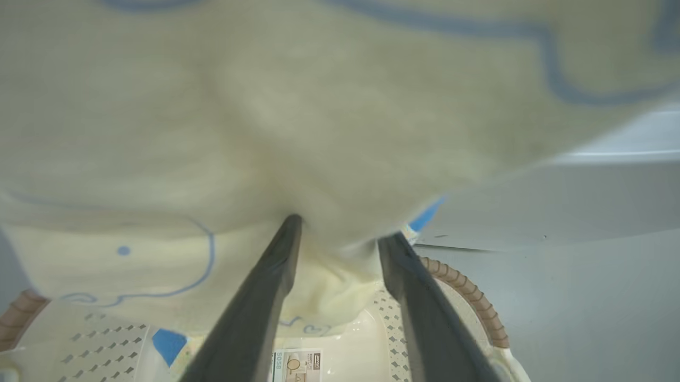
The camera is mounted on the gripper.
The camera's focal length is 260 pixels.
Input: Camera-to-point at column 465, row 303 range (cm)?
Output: 17.9 centimetres.
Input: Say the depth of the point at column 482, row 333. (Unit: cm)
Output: 17.1 centimetres.
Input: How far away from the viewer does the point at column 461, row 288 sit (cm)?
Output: 17.8 centimetres.
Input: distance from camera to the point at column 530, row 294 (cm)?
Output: 38.3 centimetres.
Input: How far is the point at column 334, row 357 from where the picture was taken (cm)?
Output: 27.2 centimetres.
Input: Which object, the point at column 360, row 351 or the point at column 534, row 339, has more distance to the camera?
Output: The point at column 534, row 339.
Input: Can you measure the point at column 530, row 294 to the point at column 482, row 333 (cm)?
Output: 29.3 centimetres.
